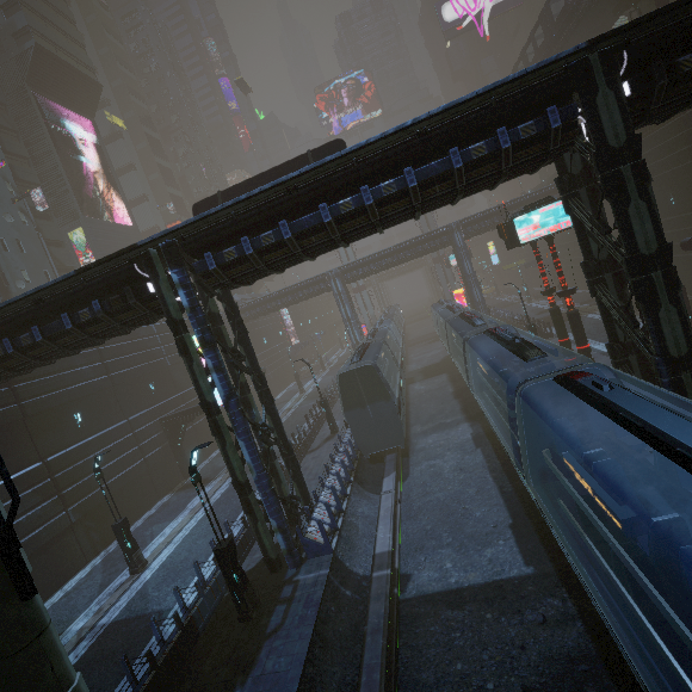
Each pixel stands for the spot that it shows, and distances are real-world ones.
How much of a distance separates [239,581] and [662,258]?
1568cm

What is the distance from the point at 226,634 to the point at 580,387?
12.3 m

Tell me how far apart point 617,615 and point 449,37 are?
8638cm

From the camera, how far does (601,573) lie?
25.4 feet

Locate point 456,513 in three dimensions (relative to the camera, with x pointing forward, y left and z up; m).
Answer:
(15.22, -4.36, -6.59)

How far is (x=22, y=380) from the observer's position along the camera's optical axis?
20.0 m

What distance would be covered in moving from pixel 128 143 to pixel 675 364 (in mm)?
86694

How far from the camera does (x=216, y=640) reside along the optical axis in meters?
11.8

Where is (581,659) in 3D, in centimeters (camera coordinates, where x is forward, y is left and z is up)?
(869, -527, -699)

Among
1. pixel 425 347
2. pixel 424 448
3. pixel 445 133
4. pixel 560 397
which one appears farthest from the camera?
pixel 425 347

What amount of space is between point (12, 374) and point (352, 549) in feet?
51.2

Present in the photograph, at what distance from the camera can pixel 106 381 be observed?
2493cm

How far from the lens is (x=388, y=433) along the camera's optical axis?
66.6 ft

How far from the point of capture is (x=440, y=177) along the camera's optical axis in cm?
1101

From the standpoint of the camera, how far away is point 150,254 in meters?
12.5

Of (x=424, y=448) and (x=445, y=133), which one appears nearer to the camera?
(x=445, y=133)

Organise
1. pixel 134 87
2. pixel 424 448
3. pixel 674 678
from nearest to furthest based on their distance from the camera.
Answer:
pixel 674 678 → pixel 424 448 → pixel 134 87

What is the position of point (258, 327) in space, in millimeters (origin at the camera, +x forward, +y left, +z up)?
(51026, 11710, 2543)

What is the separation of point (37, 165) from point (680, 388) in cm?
5764

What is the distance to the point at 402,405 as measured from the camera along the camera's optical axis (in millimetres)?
23613

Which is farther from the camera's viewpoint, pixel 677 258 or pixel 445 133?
pixel 677 258

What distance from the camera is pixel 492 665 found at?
9275 mm

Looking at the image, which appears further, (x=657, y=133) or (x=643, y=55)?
(x=657, y=133)
